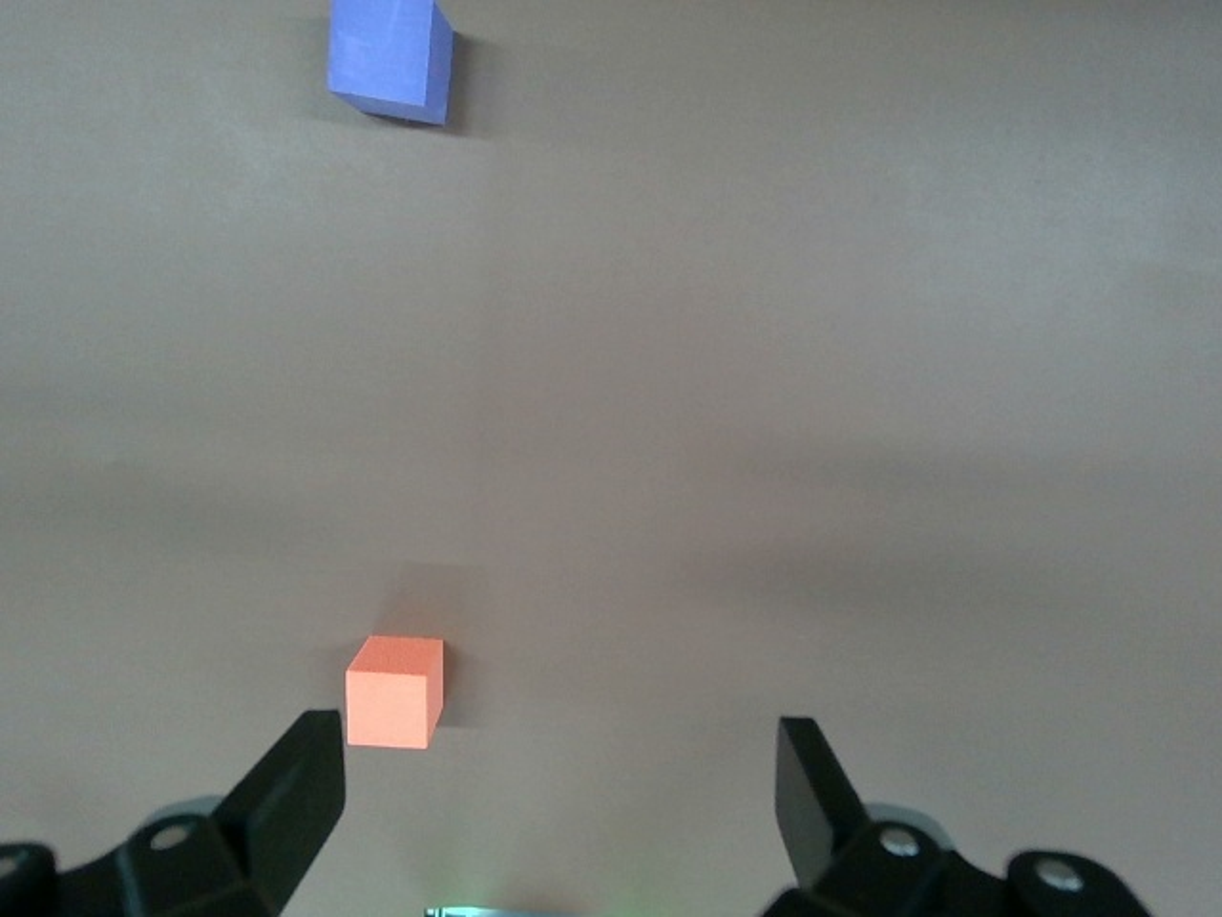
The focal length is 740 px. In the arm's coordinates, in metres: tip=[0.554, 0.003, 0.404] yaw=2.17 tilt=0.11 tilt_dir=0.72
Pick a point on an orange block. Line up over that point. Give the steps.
Orange block: pixel (392, 682)
Spot straight below the gripper: (588, 420)
Gap right in the image: about -0.149 m
Gap up in the image: about -0.186 m
Image right, in the arm's axes = (cos(yaw), sin(yaw)) = (cos(2.17), sin(2.17)) = (-0.564, 0.826)
Image up, in the arm's axes = (-sin(yaw), cos(yaw)) = (-0.826, -0.564)
Move = gap right * image right + gap up * image up = -0.149 * (-0.564, 0.826) + (-0.186) * (-0.826, -0.564) = (0.238, -0.018) m
Target = tip + move = (0.554, 0.003) + (0.238, -0.018) = (0.792, -0.015) m
Length of the move = sqrt(0.238^2 + (-0.018)^2) = 0.239 m
Already lined up (within 0.02 m)? 0.239 >= 0.02, so no
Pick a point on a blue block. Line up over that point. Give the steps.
Blue block: pixel (392, 46)
Spot straight below the gripper: (588, 420)
Gap right in the image: about -0.111 m
Gap up in the image: about 0.240 m
Image right, in the arm's axes = (cos(yaw), sin(yaw)) = (cos(2.17), sin(2.17)) = (-0.564, 0.826)
Image up, in the arm's axes = (-sin(yaw), cos(yaw)) = (-0.826, -0.564)
Move = gap right * image right + gap up * image up = -0.111 * (-0.564, 0.826) + 0.240 * (-0.826, -0.564) = (-0.136, -0.227) m
Target = tip + move = (0.554, 0.003) + (-0.136, -0.227) = (0.418, -0.224) m
Length of the move = sqrt((-0.136)^2 + (-0.227)^2) = 0.265 m
Already lined up (within 0.02 m)? 0.265 >= 0.02, so no
